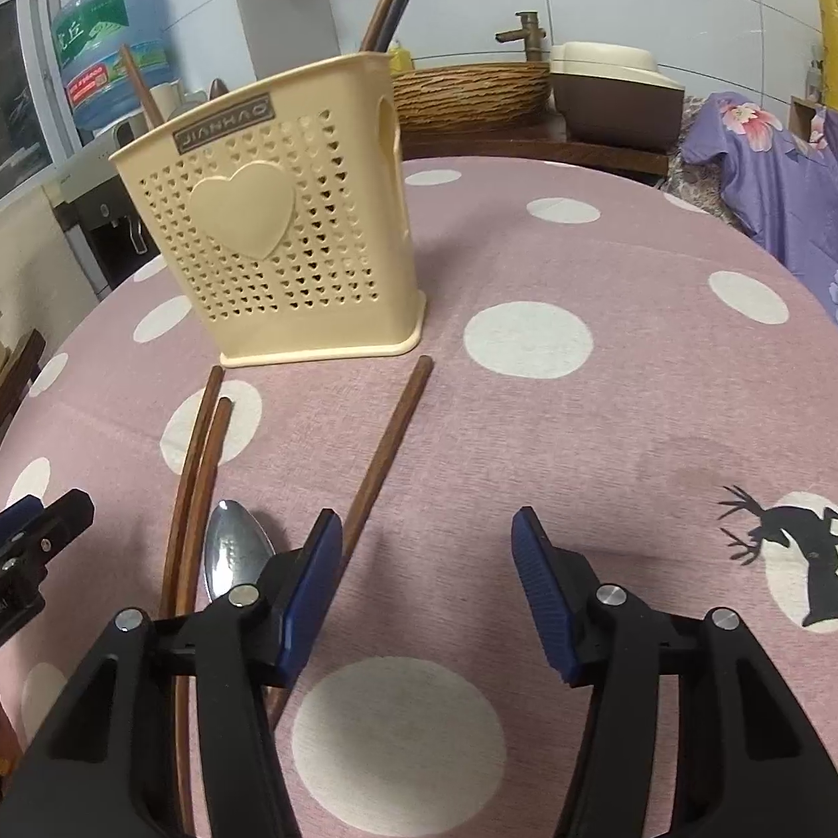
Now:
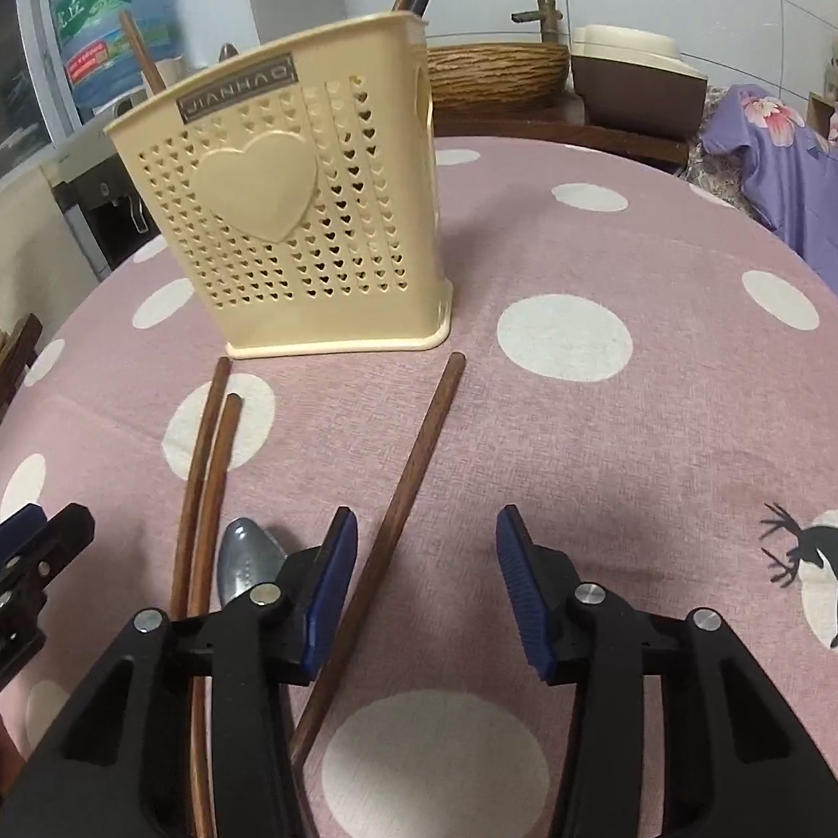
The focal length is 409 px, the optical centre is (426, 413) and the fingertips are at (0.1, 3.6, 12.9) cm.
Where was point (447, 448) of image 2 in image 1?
[413, 440]
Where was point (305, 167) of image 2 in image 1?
[284, 192]
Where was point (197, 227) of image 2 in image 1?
[192, 246]
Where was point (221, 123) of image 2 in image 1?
[211, 154]
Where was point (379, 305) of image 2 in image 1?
[355, 315]
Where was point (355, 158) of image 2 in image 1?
[326, 183]
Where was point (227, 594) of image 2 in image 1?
[213, 573]
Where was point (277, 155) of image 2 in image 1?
[260, 182]
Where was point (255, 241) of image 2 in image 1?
[243, 258]
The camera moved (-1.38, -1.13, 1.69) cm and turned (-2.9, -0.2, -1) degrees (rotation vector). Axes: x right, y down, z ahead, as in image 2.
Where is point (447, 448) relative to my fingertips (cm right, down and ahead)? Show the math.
Match in image 1: (413, 440)
Lens distortion: small
With the camera's turn undone = (413, 440) rotated by (2.9, 0.2, 1) degrees = (414, 419)
Shift in x = 414 - 447 = -33 px
Pixels from centre = 414 - 426 = -12 px
Depth = (focal length × move right - pixels from centre × move ahead) / shift = (409 × (-1.38) - (-12) × 1.69) / (-33) = (-564.42 - (-20.28)) / (-33) = -544.14 / (-33) = 16.5 cm
Right of the camera = (x - centre x) × depth / focal length = (447 - 426) × 16.5 / 409 = 0.8 cm
Down from the camera = (y - centre y) × depth / focal length = (448 - 413) × 16.5 / 409 = 1.4 cm
Offset = (right, down, depth) - fingertips = (0.8, 1.4, 16.5) - (0.1, 3.6, 12.9) = (0.7, -2.2, 3.6) cm
Between the fingers? no
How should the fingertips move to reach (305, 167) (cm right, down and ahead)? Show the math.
Match in image 1: (284, 192)
Lens distortion: too large to triangulate
Depth by eye ≈ 13.0 cm
Right of the camera ≈ -4.6 cm
Down from the camera ≈ -9.3 cm
Offset = (right, down, depth) - fingertips = (-4.6, -9.3, 13.0) - (0.1, 3.6, 12.9) = (-4.7, -12.9, 0.1) cm
Between the fingers? no
